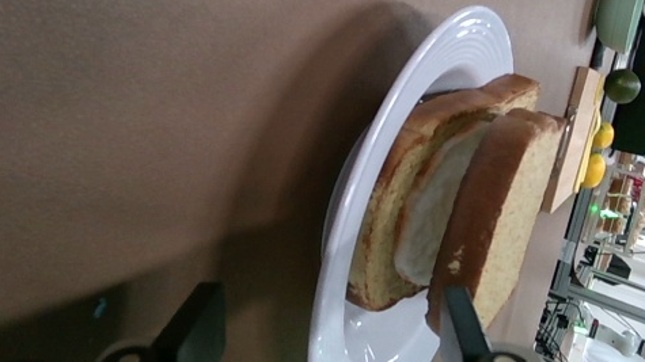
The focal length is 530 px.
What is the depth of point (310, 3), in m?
0.188
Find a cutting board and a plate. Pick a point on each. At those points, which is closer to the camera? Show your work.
Cutting board: pixel (585, 96), depth: about 86.1 cm
Plate: pixel (368, 358), depth: about 25.3 cm
Comparison: 25.3 < 86.1
Answer: plate
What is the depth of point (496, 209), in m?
0.199
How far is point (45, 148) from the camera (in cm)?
11.7
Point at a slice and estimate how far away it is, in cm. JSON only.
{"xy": [501, 191], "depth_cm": 20.0}
